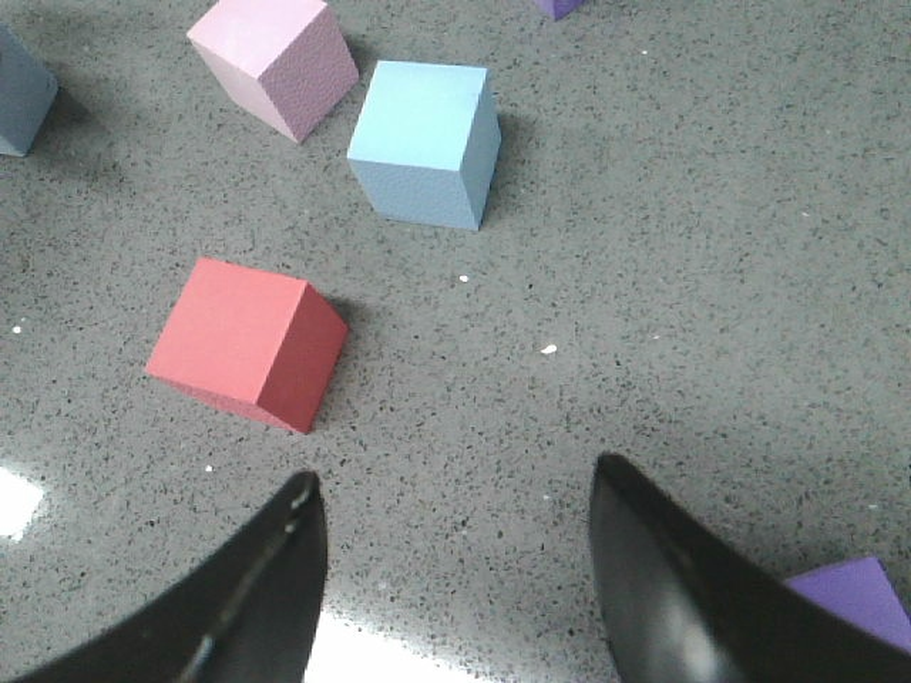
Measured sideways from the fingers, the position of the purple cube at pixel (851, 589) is 132mm right.
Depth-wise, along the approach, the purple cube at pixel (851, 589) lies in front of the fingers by 96mm.
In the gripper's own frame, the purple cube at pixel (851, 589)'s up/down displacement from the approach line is 97mm down.
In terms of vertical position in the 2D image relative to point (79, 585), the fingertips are further up.
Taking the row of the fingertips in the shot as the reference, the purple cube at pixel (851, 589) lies below it.
